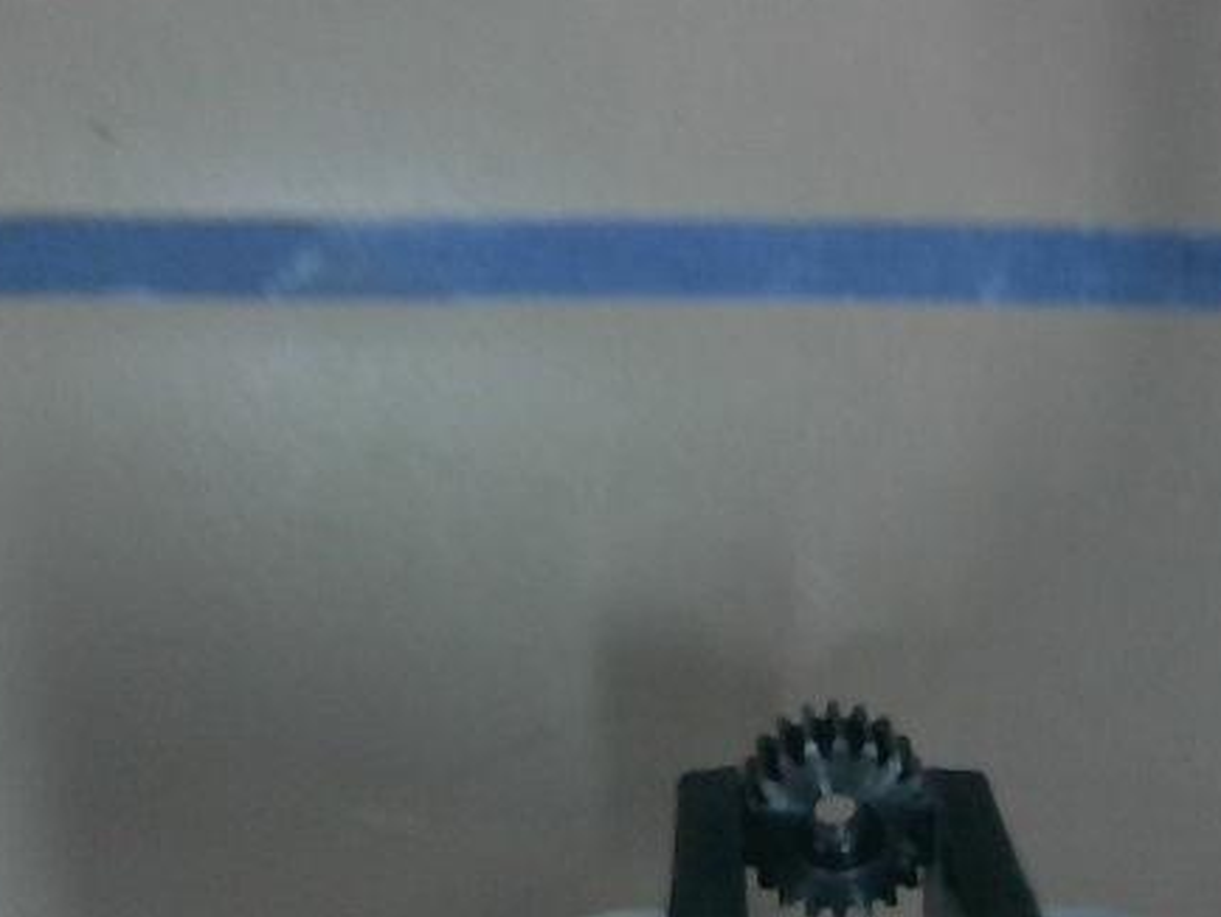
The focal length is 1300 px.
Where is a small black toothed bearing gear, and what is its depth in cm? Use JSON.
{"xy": [839, 800], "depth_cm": 15.0}
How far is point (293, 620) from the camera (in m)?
0.181
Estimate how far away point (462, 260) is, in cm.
17.8
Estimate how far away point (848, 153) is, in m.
0.175
